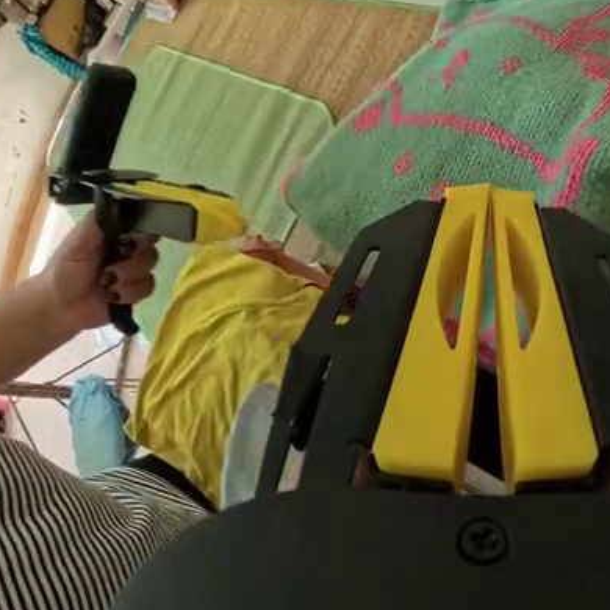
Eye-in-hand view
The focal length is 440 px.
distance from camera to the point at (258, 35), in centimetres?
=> about 104.3 centimetres
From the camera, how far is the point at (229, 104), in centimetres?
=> about 106.6 centimetres
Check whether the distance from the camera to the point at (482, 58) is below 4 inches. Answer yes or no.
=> no
